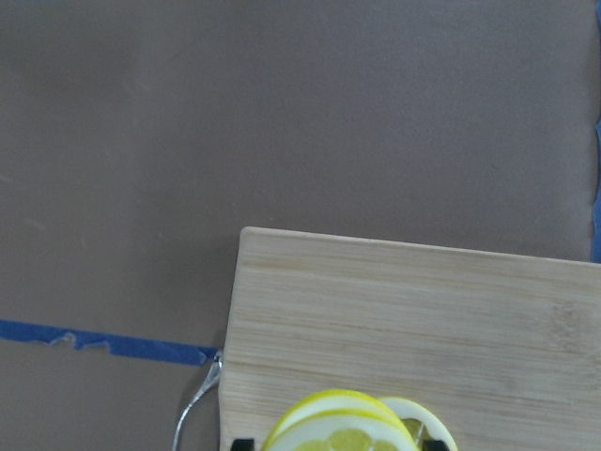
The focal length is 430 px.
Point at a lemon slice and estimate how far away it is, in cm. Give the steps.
Position in the image: (349, 429)
Edge pixels: (283, 430), (406, 430)
Size in the image = 406 − 283 = 123 px
True size ≈ 4.1 cm
Distance from the camera = focal length × true size / size in the image = 430 × 4.1 / 123 = 14.3 cm
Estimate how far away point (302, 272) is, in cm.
21.7
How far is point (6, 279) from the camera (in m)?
0.243
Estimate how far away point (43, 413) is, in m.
0.230
